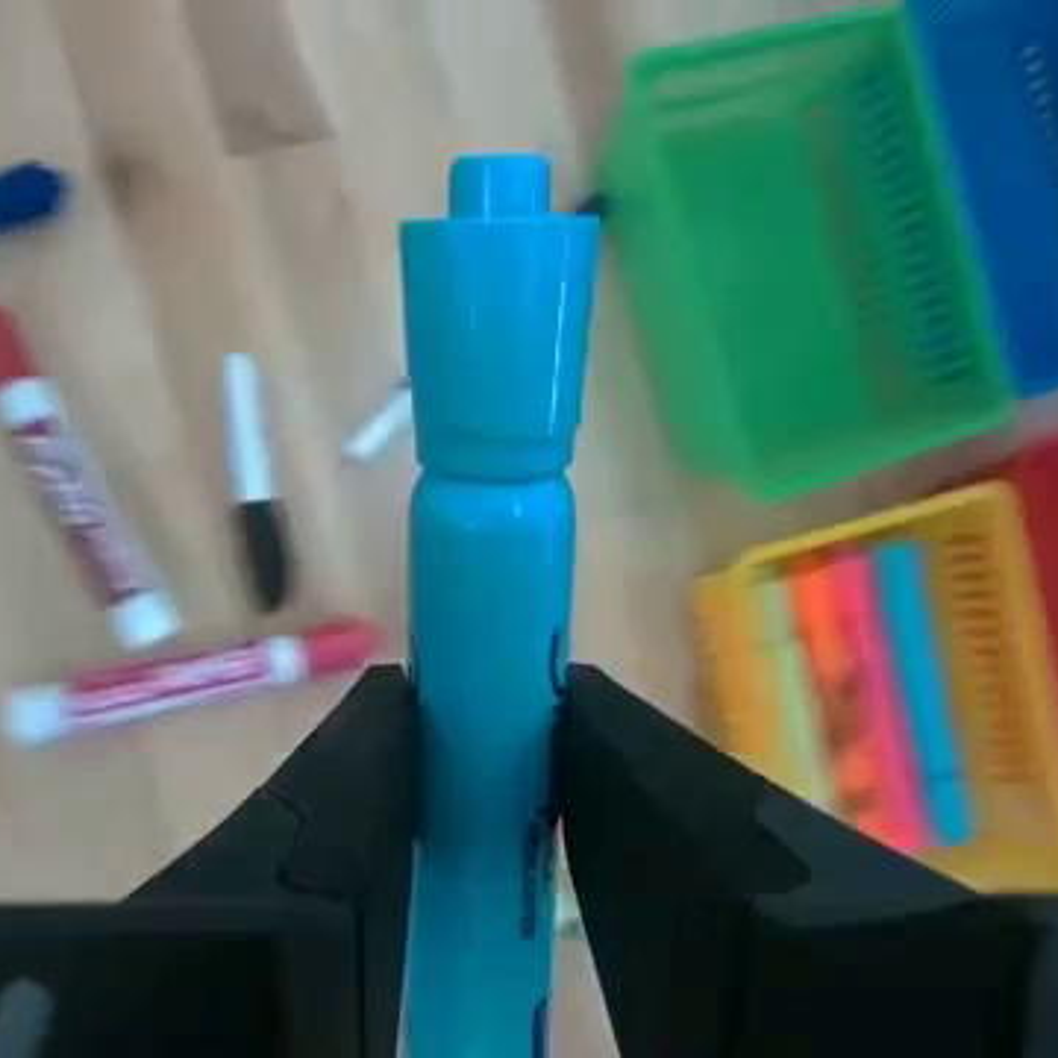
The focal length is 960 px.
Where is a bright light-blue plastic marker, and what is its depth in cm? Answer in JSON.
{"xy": [495, 468], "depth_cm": 9.0}
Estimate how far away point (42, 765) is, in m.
0.314
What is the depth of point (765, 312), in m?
0.375
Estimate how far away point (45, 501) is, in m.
0.315
